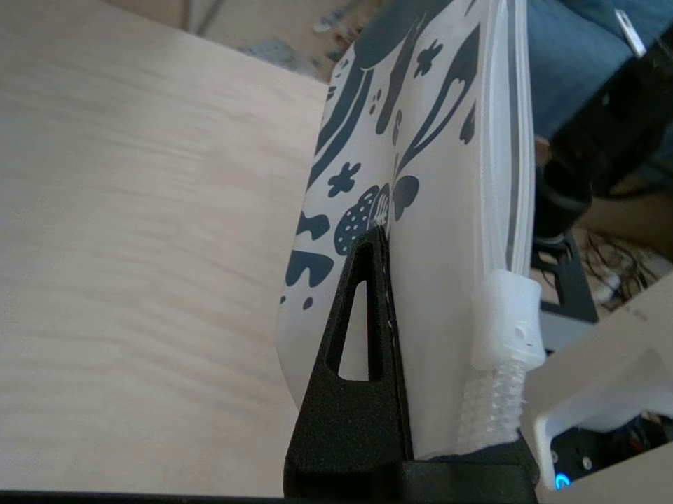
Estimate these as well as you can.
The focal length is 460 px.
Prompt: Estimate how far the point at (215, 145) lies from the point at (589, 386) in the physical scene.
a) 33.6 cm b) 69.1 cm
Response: a)

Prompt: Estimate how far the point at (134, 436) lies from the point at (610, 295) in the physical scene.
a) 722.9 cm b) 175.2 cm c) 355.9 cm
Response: b)

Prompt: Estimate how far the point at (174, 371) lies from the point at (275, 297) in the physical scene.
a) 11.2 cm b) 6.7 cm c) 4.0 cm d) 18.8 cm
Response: b)

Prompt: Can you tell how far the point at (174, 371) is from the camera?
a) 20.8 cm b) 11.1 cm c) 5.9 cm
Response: a)

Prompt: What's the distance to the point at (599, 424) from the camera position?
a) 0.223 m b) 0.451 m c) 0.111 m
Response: b)

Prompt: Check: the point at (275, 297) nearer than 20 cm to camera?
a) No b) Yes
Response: a)

